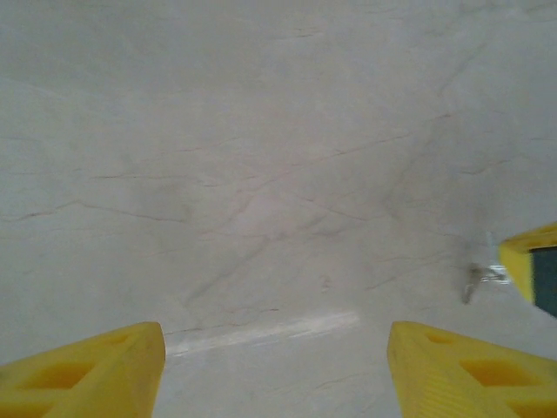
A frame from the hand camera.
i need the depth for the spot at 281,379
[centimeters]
about 23.0 cm
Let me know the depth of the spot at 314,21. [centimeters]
about 22.3 cm
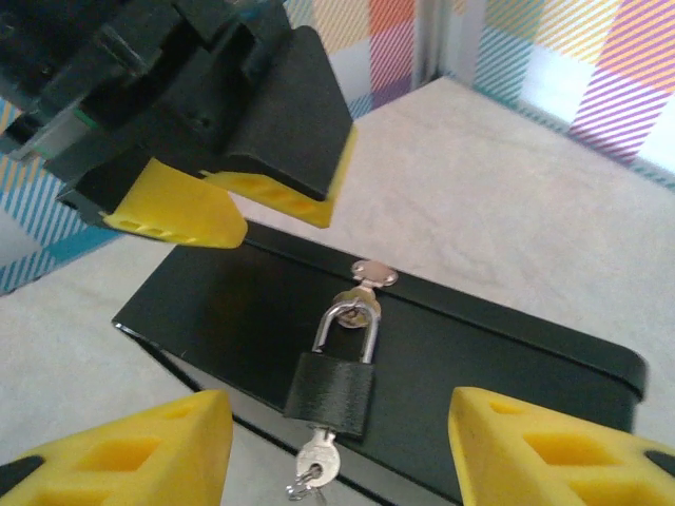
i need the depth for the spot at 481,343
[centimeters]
about 17.8 cm
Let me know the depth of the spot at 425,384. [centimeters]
about 17.0 cm
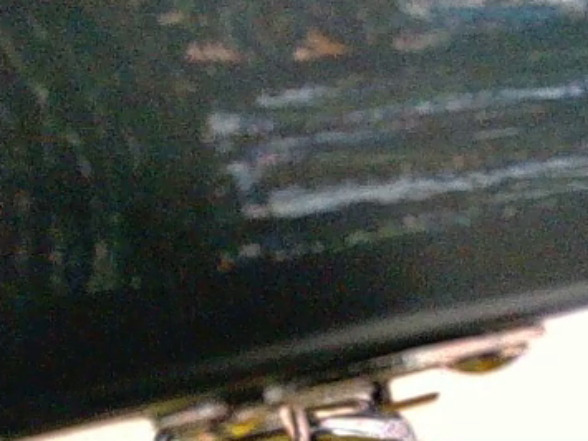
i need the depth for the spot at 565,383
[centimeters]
about 48.4 cm
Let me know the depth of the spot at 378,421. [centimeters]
about 7.8 cm
